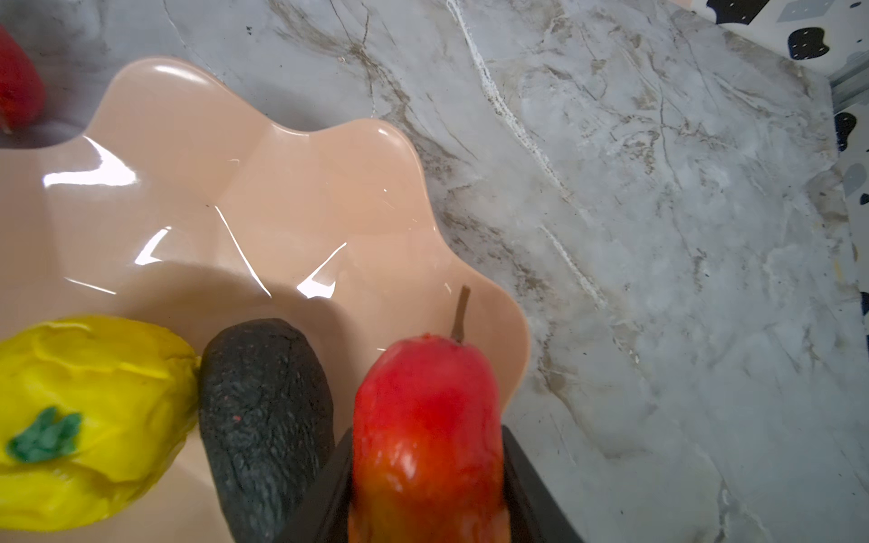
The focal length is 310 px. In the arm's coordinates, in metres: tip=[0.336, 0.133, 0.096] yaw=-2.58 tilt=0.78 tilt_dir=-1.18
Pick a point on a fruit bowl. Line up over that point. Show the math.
Fruit bowl: pixel (197, 219)
Going straight down, the gripper lands at: (424, 441)
Offset right in the picture ≈ -0.107 m
Offset up in the picture ≈ 0.087 m
Picture right, in the arm's axes = (cos(yaw), sin(yaw)) = (cos(-2.58), sin(-2.58)) = (-0.846, -0.533)
Picture up, in the arm's axes = (-sin(yaw), cos(yaw)) = (0.533, -0.846)
Move = offset right * picture right + offset up * picture up = -0.107 * (-0.846, -0.533) + 0.087 * (0.533, -0.846) = (0.137, -0.017) m
New position = tip + move = (0.336, 0.133) + (0.137, -0.017) = (0.473, 0.116) m
Distance to move = sqrt(0.137^2 + (-0.017)^2) = 0.138 m
Lined up before the move (within 0.02 m)? 0.138 >= 0.02, so no
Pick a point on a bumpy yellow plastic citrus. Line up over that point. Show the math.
Bumpy yellow plastic citrus: pixel (110, 368)
Going straight down, the gripper lands at: (424, 441)
Offset right in the picture ≈ -0.100 m
Offset up in the picture ≈ 0.020 m
Picture right, in the arm's axes = (cos(yaw), sin(yaw)) = (cos(-2.58), sin(-2.58)) = (-0.846, -0.533)
Picture up, in the arm's axes = (-sin(yaw), cos(yaw)) = (0.533, -0.846)
Move = offset right * picture right + offset up * picture up = -0.100 * (-0.846, -0.533) + 0.020 * (0.533, -0.846) = (0.095, 0.036) m
New position = tip + move = (0.336, 0.133) + (0.095, 0.036) = (0.431, 0.169) m
Distance to move = sqrt(0.095^2 + 0.036^2) = 0.102 m
Lined up before the move (within 0.02 m)? 0.102 >= 0.02, so no
